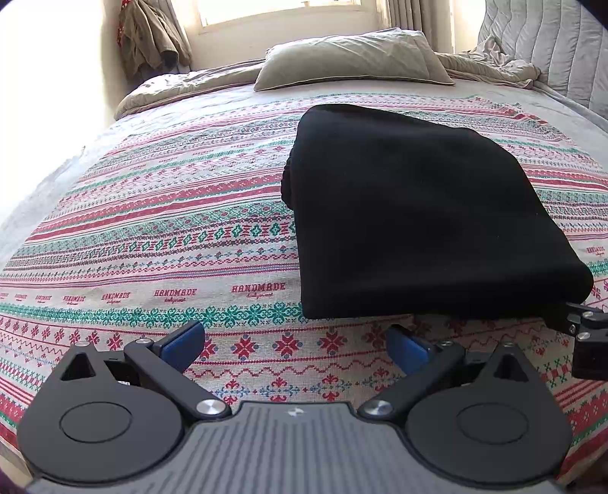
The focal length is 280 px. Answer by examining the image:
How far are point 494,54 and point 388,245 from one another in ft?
5.25

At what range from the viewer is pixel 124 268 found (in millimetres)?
239

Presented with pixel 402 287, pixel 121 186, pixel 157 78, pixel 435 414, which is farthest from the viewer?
pixel 157 78

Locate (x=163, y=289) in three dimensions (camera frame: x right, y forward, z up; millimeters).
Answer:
(-106, 211, -24)

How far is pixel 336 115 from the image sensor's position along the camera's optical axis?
0.805 feet

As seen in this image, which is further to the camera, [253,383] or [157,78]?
[157,78]

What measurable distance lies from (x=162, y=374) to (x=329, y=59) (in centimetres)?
90.9

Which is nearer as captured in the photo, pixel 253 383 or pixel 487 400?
pixel 487 400

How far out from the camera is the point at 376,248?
0.480 feet

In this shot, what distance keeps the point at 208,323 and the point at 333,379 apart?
0.301ft

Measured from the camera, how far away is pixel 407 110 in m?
0.46

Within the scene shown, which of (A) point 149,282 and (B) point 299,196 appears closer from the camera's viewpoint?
(B) point 299,196

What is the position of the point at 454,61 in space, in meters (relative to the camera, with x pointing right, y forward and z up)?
(0.637, 0.791, 0.788)

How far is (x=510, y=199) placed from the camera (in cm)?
17.3

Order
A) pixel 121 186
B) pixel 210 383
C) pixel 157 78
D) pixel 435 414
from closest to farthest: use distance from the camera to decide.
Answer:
pixel 435 414 → pixel 210 383 → pixel 121 186 → pixel 157 78

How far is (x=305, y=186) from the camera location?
0.17 metres

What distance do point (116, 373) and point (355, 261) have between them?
12.0 centimetres

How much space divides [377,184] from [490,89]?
3.069 feet

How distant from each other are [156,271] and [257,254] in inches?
3.67

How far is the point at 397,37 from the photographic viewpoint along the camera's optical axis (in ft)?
2.25

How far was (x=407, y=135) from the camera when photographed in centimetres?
21.7

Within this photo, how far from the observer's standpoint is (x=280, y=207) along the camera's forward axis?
26.5 centimetres

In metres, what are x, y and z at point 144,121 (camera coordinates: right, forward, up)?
(-0.510, 0.783, 0.466)
